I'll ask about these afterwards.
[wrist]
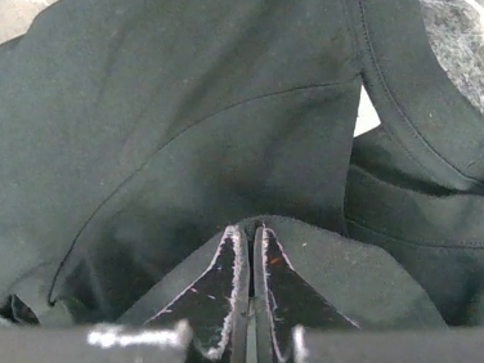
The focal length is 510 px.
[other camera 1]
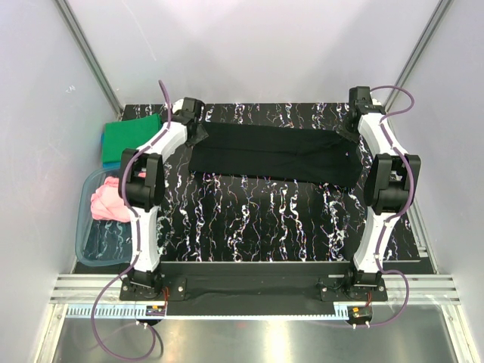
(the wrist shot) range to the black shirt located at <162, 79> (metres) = 0.23
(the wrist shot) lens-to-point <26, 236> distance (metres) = 0.27
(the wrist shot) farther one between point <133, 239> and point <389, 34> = point <133, 239>
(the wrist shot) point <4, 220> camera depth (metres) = 0.27
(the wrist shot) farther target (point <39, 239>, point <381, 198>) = point <39, 239>
